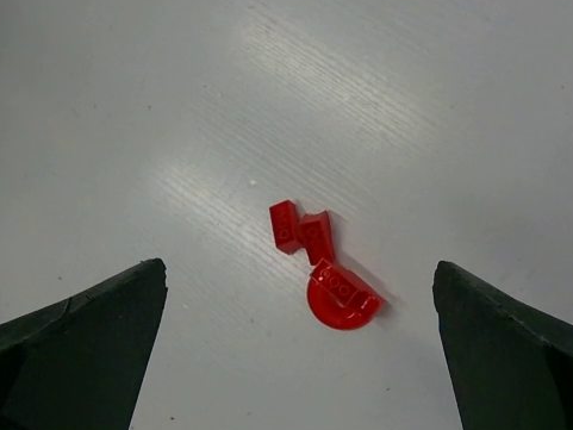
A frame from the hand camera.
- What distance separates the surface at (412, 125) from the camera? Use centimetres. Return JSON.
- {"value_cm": 29.8}
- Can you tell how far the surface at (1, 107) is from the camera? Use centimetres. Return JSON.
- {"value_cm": 43.6}
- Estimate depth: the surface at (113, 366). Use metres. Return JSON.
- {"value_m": 0.115}
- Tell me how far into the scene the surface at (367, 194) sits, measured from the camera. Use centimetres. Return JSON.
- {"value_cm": 31.0}
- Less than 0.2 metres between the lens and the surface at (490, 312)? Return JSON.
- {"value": true}
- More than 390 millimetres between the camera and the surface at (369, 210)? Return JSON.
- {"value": false}
